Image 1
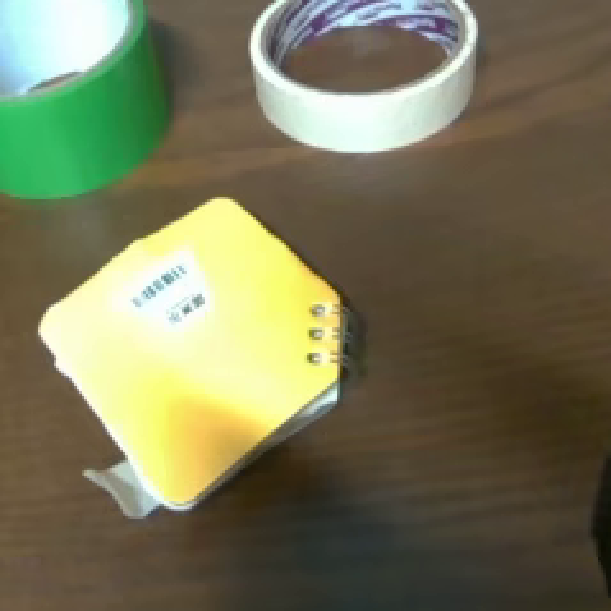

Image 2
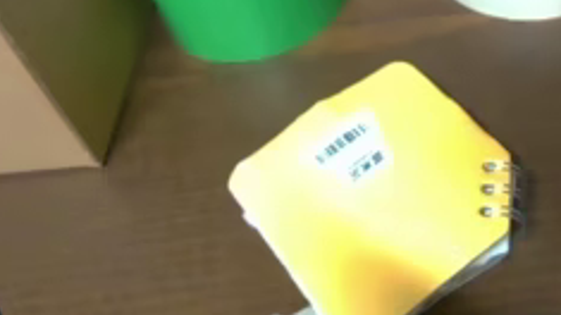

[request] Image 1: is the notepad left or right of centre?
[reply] left
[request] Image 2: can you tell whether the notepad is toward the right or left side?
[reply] right
